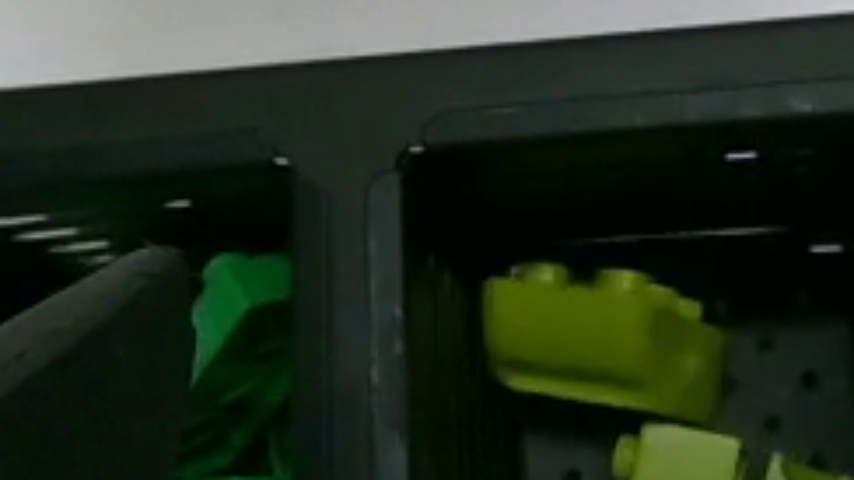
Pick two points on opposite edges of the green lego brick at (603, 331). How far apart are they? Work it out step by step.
Actual size ≈ 2.5 cm
Edges: (592, 402), (614, 270)
Size in pixels = √((614 - 592)² + (402 - 270)²) = 134 px
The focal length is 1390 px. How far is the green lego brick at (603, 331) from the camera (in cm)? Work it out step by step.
Distance from the camera = focal length × actual size / size in pixels = 1390 × 2.5 / 134 = 25.9 cm
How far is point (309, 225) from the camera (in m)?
0.21
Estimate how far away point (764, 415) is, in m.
0.29
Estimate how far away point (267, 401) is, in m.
0.25
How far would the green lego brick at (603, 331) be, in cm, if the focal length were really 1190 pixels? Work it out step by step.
Distance from the camera = focal length × actual size / size in pixels = 1190 × 2.5 / 134 = 22.2 cm
